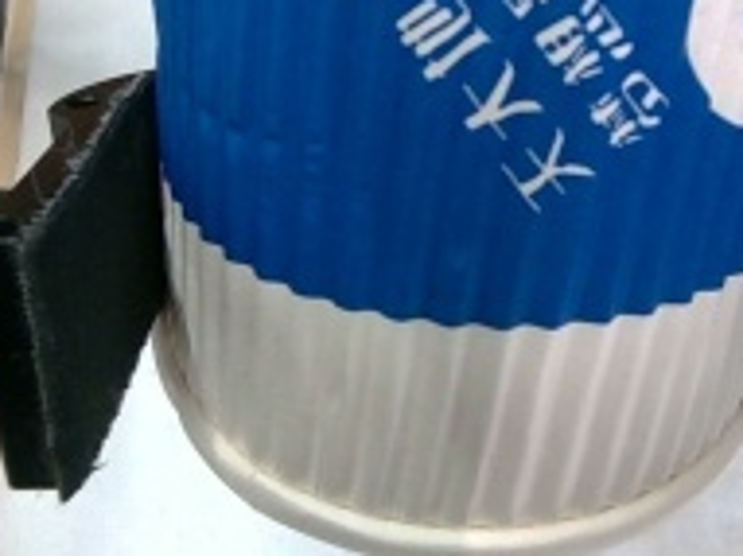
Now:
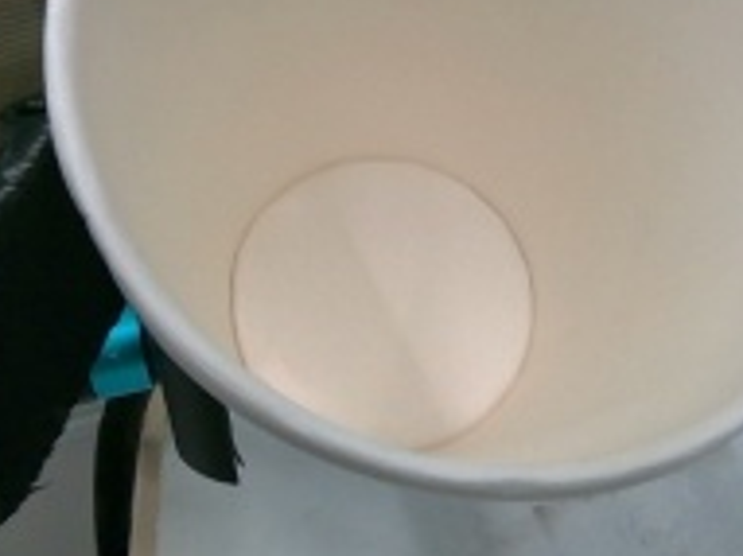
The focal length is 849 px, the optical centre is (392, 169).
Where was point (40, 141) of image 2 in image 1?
on the gripper
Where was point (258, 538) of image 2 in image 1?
hidden
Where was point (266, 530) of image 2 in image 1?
hidden
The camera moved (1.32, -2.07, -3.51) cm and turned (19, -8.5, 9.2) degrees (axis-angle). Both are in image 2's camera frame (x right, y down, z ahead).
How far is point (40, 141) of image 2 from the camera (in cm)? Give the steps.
Match in image 1: it moves with the camera, so can't triangulate
Estimated depth: about 8.2 cm
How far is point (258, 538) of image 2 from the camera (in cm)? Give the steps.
Match in image 1: hidden, so can't triangulate
Estimated depth: about 31.6 cm
